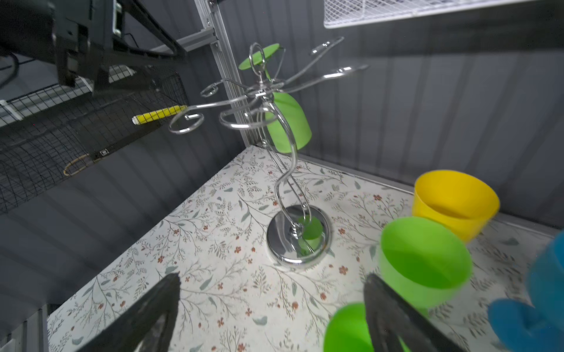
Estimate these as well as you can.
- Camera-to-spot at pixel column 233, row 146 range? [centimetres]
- Approximately 79.7 cm
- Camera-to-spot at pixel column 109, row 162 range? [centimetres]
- Approximately 51.4 cm
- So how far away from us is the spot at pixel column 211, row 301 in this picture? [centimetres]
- Approximately 39.9 cm
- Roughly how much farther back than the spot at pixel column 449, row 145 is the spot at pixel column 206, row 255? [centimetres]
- Approximately 8.1 cm
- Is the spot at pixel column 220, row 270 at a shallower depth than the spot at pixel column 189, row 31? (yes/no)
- Yes
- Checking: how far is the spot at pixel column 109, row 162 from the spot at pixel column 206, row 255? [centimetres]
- Approximately 34.1 cm
